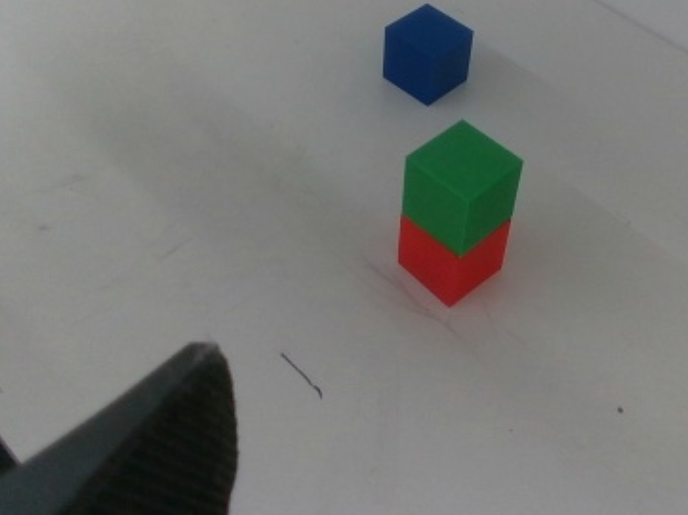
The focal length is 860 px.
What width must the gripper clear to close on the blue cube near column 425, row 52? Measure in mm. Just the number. 77
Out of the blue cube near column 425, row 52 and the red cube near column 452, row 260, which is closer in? red cube
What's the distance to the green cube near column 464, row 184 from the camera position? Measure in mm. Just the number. 497
